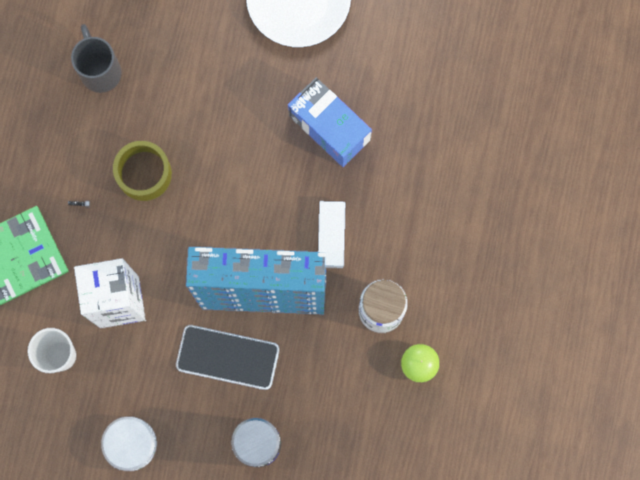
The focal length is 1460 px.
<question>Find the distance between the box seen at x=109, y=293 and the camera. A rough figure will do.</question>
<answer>The distance from the camera to the box seen at x=109, y=293 is 2.2m.</answer>
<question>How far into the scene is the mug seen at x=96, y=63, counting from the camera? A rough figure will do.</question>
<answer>The estimated depth of the mug seen at x=96, y=63 from the camera is 2.5m.</answer>
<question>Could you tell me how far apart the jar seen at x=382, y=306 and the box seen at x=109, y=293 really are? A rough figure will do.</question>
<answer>The distance from the jar seen at x=382, y=306 to the box seen at x=109, y=293 is 0.4m.</answer>
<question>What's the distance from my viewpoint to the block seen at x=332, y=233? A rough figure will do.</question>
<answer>The block seen at x=332, y=233 appears at a camera distance of 2.4m.</answer>
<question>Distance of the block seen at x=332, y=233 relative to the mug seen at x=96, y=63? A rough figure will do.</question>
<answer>The actual distance between the mug seen at x=96, y=63 and the block seen at x=332, y=233 is close to 0.5m.</answer>
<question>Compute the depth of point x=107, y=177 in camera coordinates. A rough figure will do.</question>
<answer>Point x=107, y=177 is at a depth of 2.4m.</answer>
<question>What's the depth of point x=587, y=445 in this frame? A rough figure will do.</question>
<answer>The depth of point x=587, y=445 is 2.4m.</answer>
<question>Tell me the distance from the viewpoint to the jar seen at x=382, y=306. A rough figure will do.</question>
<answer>The jar seen at x=382, y=306 appears at a camera distance of 2.3m.</answer>
